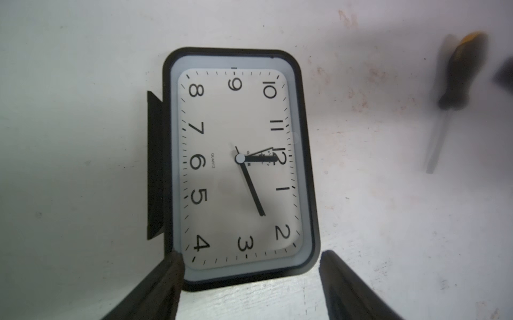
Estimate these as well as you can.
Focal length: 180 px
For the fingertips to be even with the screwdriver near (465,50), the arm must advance 15.6 cm.
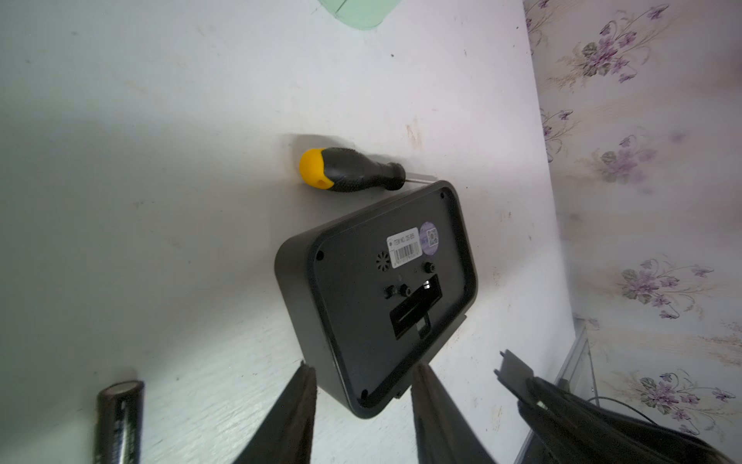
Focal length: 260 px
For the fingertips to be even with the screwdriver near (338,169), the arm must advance 9.4 cm.
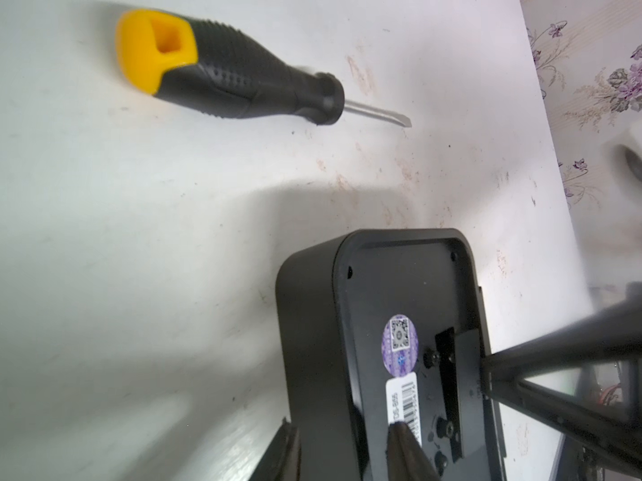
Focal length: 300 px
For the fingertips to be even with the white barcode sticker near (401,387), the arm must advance 1.8 cm.
